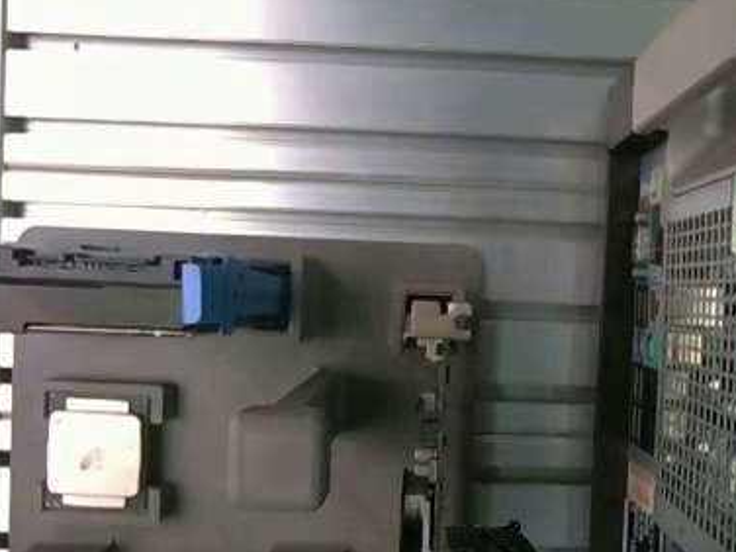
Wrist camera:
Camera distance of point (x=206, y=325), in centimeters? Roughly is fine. 22 centimeters
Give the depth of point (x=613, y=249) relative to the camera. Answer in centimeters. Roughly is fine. 35 centimeters
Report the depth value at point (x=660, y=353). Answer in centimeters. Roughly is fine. 31 centimeters
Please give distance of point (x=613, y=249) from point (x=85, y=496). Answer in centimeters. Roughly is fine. 27 centimeters
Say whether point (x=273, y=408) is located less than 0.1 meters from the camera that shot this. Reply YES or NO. NO
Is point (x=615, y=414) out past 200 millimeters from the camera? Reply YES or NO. YES
